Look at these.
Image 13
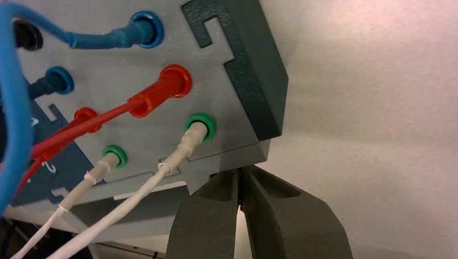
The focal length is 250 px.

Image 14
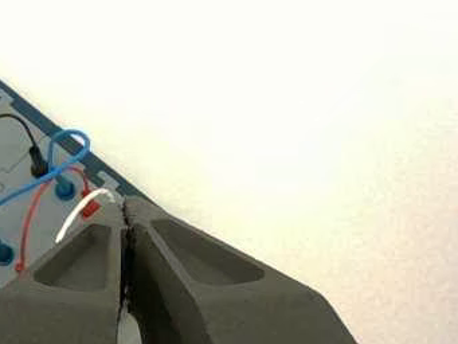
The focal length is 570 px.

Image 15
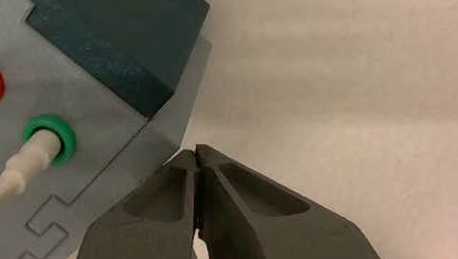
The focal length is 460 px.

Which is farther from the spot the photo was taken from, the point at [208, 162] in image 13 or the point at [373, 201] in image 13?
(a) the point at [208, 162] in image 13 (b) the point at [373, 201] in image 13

b

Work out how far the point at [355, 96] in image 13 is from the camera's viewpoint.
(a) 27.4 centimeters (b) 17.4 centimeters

b

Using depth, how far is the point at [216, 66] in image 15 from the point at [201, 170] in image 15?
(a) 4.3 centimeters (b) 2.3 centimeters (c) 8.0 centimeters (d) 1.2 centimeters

c

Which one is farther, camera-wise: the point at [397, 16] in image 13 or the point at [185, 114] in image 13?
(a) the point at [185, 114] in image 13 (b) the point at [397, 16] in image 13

b

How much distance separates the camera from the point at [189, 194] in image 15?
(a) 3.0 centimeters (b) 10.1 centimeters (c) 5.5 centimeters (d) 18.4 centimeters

b

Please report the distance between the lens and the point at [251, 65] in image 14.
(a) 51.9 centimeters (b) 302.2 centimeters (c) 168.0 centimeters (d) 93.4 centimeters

a

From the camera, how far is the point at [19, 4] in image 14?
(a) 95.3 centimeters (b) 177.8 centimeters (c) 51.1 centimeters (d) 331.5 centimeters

c

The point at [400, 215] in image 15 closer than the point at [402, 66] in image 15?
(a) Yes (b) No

b

